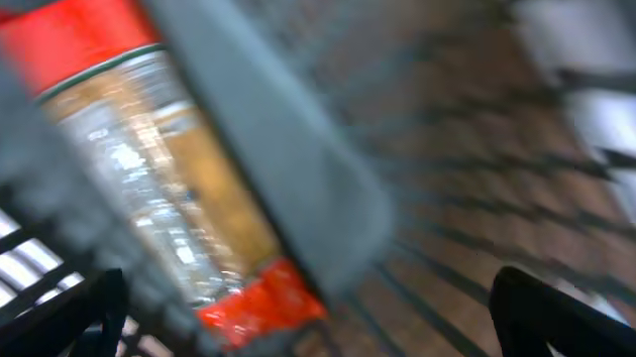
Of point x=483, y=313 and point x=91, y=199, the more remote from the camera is point x=91, y=199.
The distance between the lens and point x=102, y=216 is 249 mm.
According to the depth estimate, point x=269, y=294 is 235 mm from the camera.
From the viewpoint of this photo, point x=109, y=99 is 216 mm away.
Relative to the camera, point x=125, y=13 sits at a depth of 223 mm.
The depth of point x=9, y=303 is 232 mm.
